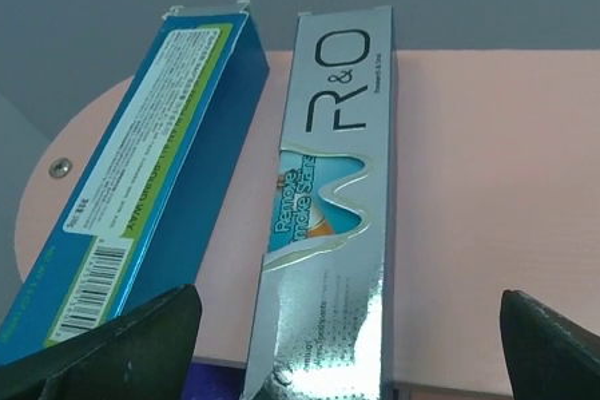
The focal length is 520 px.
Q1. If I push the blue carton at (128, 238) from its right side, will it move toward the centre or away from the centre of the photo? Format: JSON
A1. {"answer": "away from the centre"}

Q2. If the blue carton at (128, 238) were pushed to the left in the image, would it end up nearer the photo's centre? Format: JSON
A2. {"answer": "no"}

